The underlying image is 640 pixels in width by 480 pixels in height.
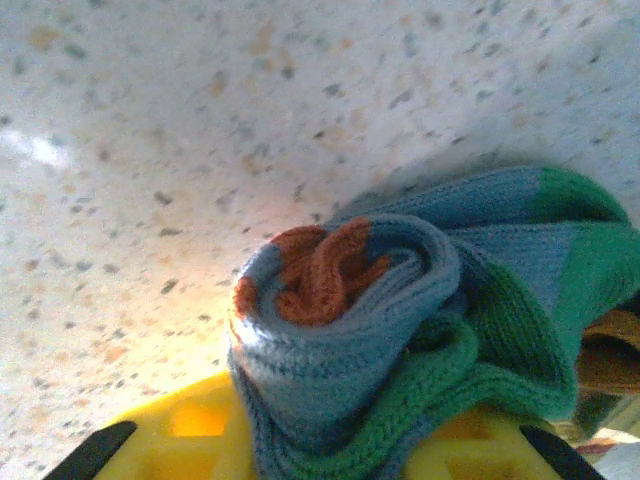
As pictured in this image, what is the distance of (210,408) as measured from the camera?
70 millimetres

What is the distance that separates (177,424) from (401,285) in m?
0.05

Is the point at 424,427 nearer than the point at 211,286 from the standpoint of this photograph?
Yes

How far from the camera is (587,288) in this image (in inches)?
3.62

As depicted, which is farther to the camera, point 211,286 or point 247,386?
point 211,286

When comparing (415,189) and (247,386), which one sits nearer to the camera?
(247,386)

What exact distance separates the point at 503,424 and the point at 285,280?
0.04 m

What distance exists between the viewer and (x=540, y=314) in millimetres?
70

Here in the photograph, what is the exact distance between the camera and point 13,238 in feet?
0.23

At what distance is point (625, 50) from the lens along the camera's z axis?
8.0cm

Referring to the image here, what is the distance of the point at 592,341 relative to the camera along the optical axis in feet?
0.44

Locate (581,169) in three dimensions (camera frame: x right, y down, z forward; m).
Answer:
(0.066, -0.018, 0.097)

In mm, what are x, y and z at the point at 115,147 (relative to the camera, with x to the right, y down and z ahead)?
(-35, -16, 66)

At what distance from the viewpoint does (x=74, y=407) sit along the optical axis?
9.9 cm

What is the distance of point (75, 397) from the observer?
0.10 metres

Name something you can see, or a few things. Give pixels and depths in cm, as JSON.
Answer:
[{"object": "grey-blue sock", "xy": [340, 341], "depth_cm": 5.8}]

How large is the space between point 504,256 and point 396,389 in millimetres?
40
